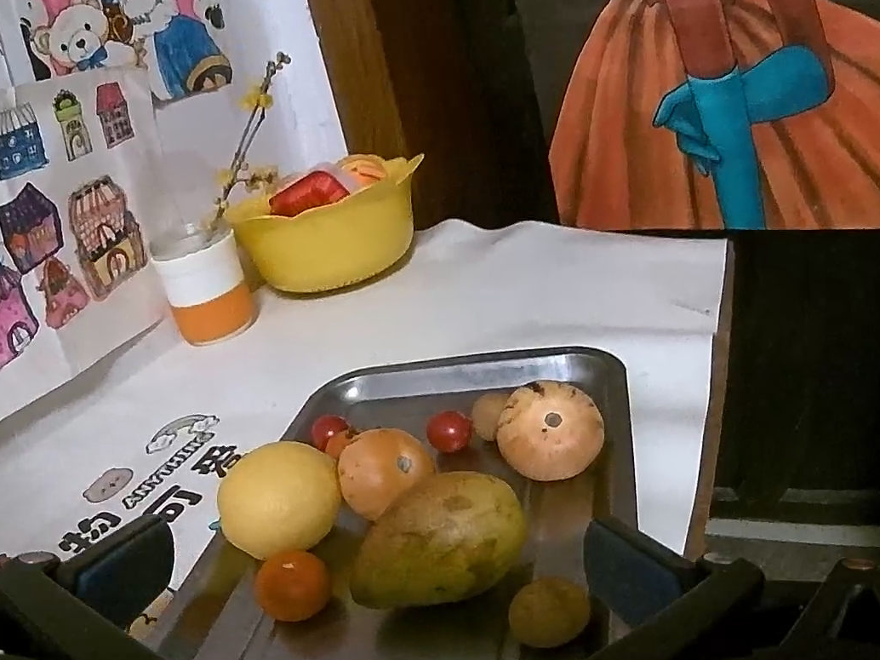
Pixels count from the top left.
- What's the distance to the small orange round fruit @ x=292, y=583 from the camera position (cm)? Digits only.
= 25.9
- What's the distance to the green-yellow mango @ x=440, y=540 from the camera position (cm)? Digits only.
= 22.9
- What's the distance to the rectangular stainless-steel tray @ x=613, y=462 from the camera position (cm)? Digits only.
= 28.0
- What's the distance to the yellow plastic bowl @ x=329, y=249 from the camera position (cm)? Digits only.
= 58.5
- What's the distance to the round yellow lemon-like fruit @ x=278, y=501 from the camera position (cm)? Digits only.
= 28.3
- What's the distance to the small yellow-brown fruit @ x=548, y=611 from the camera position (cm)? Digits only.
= 20.9
